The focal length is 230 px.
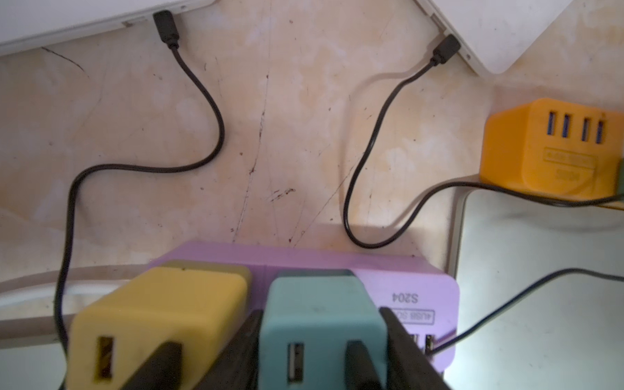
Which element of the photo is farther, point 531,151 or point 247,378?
point 531,151

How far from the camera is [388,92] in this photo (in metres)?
0.146

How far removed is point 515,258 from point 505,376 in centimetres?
7.1

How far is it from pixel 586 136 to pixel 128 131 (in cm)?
26.2

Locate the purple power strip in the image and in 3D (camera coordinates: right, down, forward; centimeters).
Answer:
[398,289], at (4.5, 4.6, 12.1)

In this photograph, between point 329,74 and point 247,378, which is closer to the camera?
point 247,378

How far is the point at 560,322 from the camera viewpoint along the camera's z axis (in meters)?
0.147

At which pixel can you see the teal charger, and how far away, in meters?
(318, 297), 0.087 meters

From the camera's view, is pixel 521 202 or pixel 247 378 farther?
pixel 521 202

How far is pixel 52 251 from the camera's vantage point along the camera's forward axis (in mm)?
134

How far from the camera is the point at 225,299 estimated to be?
8.2 cm

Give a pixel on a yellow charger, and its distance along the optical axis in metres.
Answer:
(157, 307), 0.072 metres

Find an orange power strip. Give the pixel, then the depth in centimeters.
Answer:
(523, 153), 12.5 centimeters

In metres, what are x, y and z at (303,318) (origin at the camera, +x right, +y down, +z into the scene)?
(-0.003, 0.036, 0.074)

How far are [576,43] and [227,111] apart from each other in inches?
9.52

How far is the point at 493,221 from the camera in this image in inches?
5.60

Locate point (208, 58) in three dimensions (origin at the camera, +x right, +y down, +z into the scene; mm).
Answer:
(-61, -75, 137)

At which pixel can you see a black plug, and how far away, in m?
(166,26), 0.126 m

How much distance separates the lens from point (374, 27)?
144 mm

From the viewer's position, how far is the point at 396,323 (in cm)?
8.4

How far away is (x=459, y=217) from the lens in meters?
0.145

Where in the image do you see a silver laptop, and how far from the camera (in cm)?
(543, 293), 14.6 cm

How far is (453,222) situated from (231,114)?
0.510 feet
